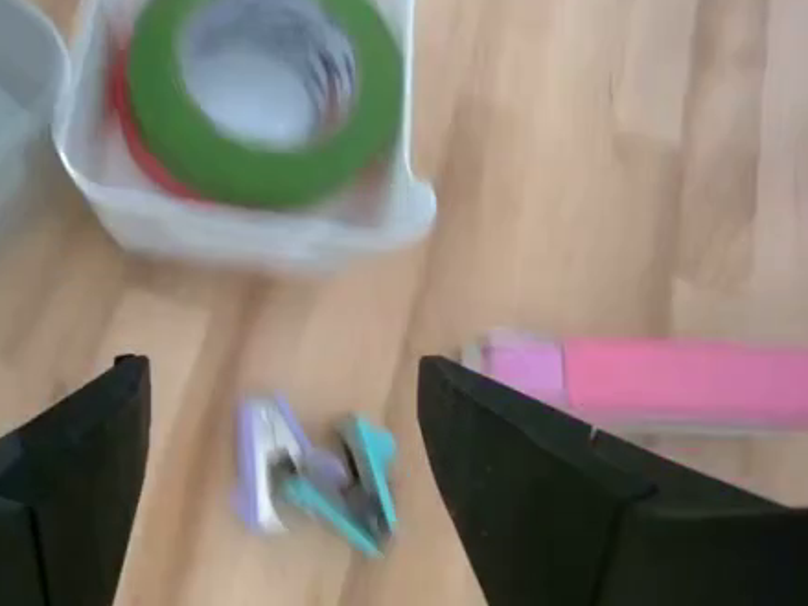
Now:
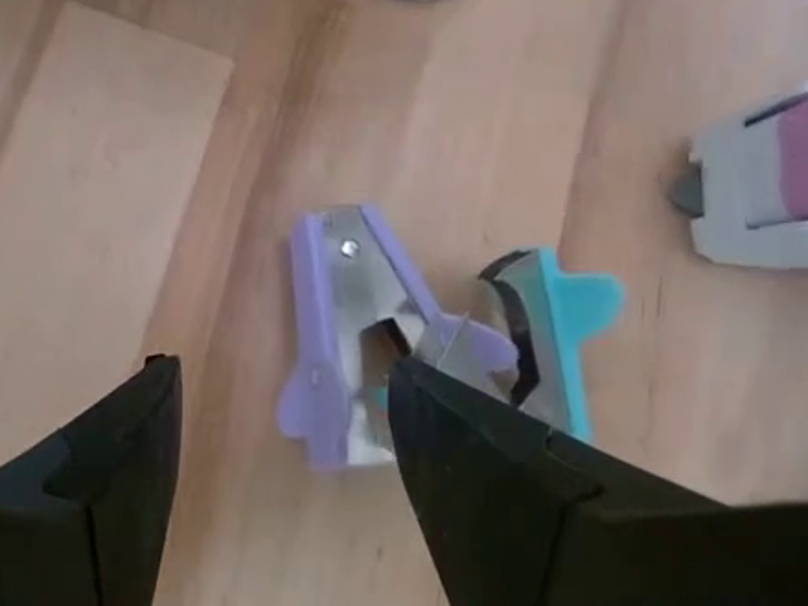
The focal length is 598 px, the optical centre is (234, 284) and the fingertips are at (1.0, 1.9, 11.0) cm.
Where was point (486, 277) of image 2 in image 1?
[333, 429]
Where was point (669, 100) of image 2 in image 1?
[452, 324]
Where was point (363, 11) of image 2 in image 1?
[275, 287]
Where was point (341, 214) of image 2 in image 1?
[263, 396]
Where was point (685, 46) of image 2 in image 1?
[463, 295]
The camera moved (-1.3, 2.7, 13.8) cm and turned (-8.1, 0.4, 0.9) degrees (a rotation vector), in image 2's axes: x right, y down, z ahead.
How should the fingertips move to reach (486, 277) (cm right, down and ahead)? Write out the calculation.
In image 1: (333, 429)
Lens distortion: small
Without the rotation = (333, 429) rotated by (8.1, -0.4, -0.9) degrees = (328, 340)
Disparity in x = 328 - 486 = -158 px
Pixels from centre = 328 - 234 = 94 px
Depth = (focal length * move right - pixels from centre * move ahead) / disparity = (598 * (-1.3) - 94 * 13.8) / (-158) = (-777.4 - 1297.2) / (-158) = -2074.6 / (-158) = 13.1 cm
Right of the camera = (x - centre x) * depth / focal length = (486 - 234) * 13.1 / 598 = 5.5 cm
Down from the camera = (y - centre y) * depth / focal length = (277 - 284) * 13.1 / 598 = -0.2 cm
Offset = (right, down, depth) - fingertips = (5.5, -0.2, 13.1) - (1.0, 1.9, 11.0) = (4.5, -2.1, 2.1) cm
Would closing now pinch that exact spot? no
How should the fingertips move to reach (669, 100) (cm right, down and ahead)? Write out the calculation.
In image 1: (452, 324)
Lens distortion: small
Without the rotation = (452, 324) rotated by (8.1, -0.4, -0.9) degrees = (447, 236)
Disparity in x = 447 - 669 = -222 px
Pixels from centre = 447 - 234 = 213 px
Depth = (focal length * move right - pixels from centre * move ahead) / disparity = (598 * (-1.3) - 213 * 13.8) / (-222) = (-777.4 - 2939.4) / (-222) = -3716.8 / (-222) = 16.7 cm
Right of the camera: about 12.3 cm
Down from the camera: about -5.2 cm
Offset = (right, down, depth) - fingertips = (12.3, -5.2, 16.7) - (1.0, 1.9, 11.0) = (11.3, -7.1, 5.7) cm
Would closing now pinch that exact spot? no
